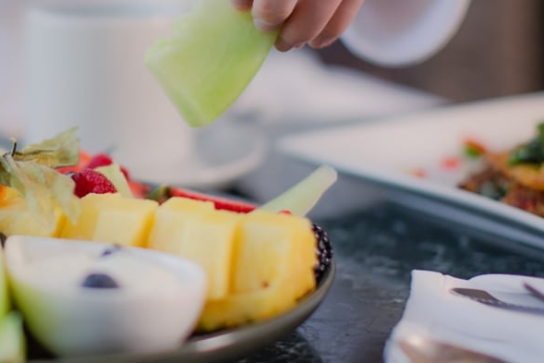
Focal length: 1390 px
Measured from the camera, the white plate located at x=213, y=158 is 94.3 cm away.
